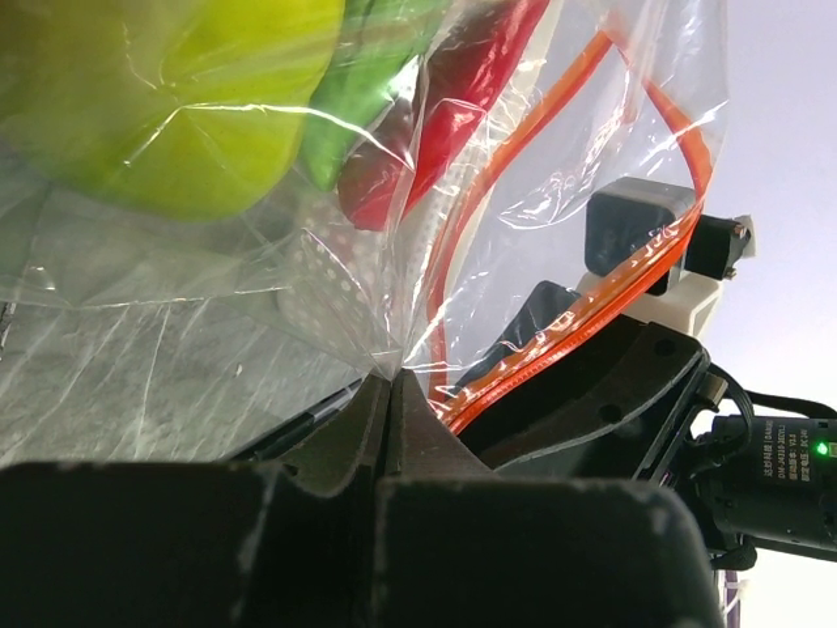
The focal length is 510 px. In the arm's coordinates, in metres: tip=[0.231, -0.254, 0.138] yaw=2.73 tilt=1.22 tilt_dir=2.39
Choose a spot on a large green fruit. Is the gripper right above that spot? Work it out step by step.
Large green fruit: at (161, 107)
Going straight down, the gripper lands at: (44, 236)
Offset right in the image ≈ 0.048 m
Offset up in the image ≈ 0.019 m
Image right, in the arm's axes = (cos(yaw), sin(yaw)) = (cos(2.73), sin(2.73)) = (-0.916, 0.400)
Image up, in the arm's axes = (-sin(yaw), cos(yaw)) = (-0.400, -0.916)
Move = offset right * image right + offset up * image up = 0.048 * (-0.916, 0.400) + 0.019 * (-0.400, -0.916) = (-0.052, 0.002) m
Goal = tip + move = (0.231, -0.254) + (-0.052, 0.002) = (0.179, -0.252) m
Distance to move = sqrt((-0.052)^2 + 0.002^2) = 0.052 m
Lined up (within 0.02 m)? 0.052 >= 0.02, so no
